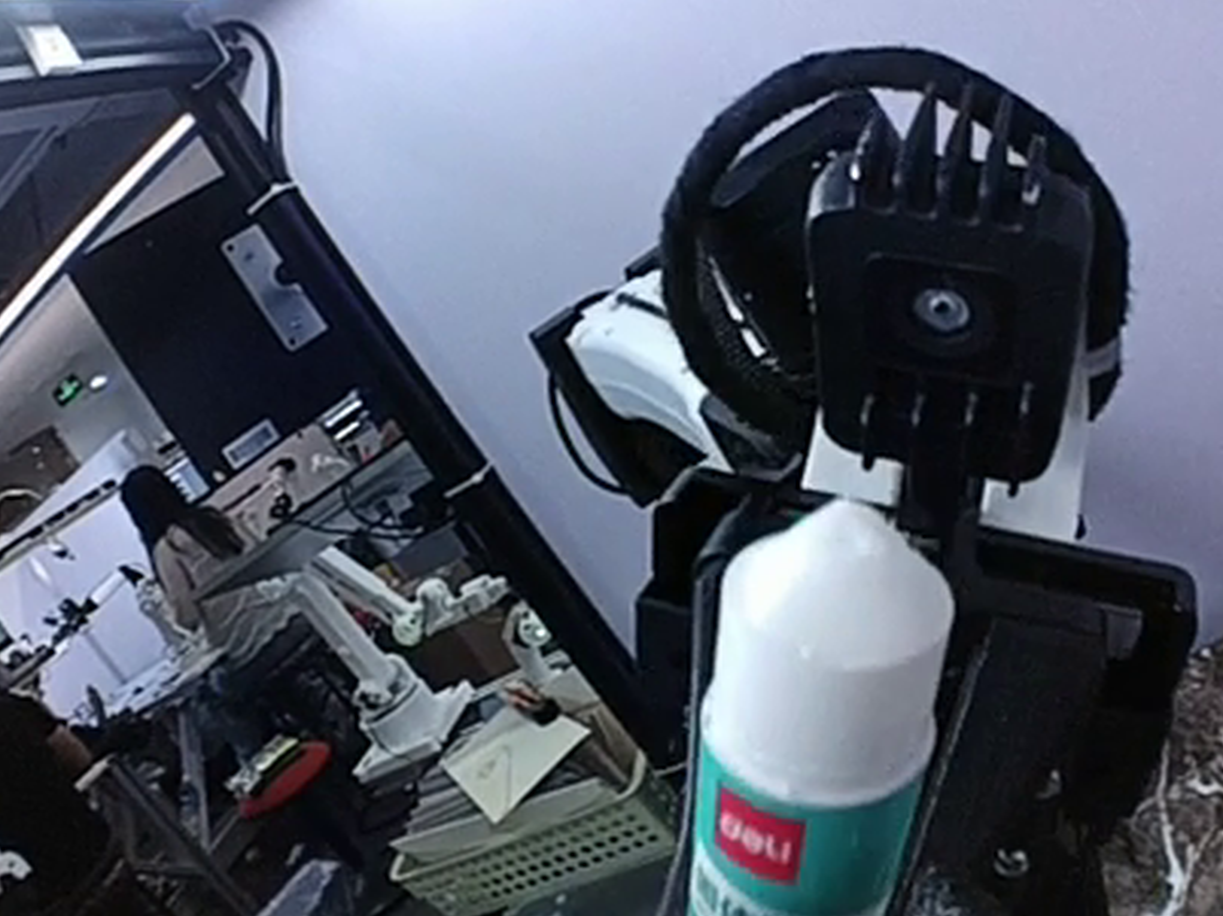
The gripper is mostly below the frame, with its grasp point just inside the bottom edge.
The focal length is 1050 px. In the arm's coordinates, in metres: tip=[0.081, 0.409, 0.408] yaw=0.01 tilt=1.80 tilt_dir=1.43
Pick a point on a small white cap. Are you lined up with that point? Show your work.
Small white cap: at (832, 607)
Spot straight below the gripper: below the image
Offset right in the image ≈ 0.033 m
Offset up in the image ≈ 0.000 m
Image right, in the arm's axes = (cos(yaw), sin(yaw)) = (cos(0.01), sin(0.01)) = (1.000, 0.010)
Image up, in the arm's axes = (-sin(yaw), cos(yaw)) = (-0.010, 1.000)
Move = offset right × image right + offset up × image up = 0.033 × (1.000, 0.010) + 0.000 × (-0.010, 1.000) = (0.033, 0.000) m
Target = tip + move = (0.081, 0.409) + (0.033, 0.000) = (0.114, 0.409) m
Length of the move = √(0.033² + 0.000²) = 0.033 m
Lined up (within 0.02 m)? 0.033 ≥ 0.02, so no
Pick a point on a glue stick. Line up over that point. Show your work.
Glue stick: at (819, 731)
Spot straight below the gripper: below the image
Offset right in the image ≈ 0.026 m
Offset up in the image ≈ -0.002 m
Image right, in the arm's axes = (cos(yaw), sin(yaw)) = (cos(0.01), sin(0.01)) = (1.000, 0.010)
Image up, in the arm's axes = (-sin(yaw), cos(yaw)) = (-0.010, 1.000)
Move = offset right × image right + offset up × image up = 0.026 × (1.000, 0.010) + (-0.002) × (-0.010, 1.000) = (0.026, -0.002) m
Target = tip + move = (0.081, 0.409) + (0.026, -0.002) = (0.107, 0.407) m
Length of the move = √(0.026² + (-0.002)²) = 0.026 m
Lined up before moving (within 0.02 m)? 0.026 ≥ 0.02, so no
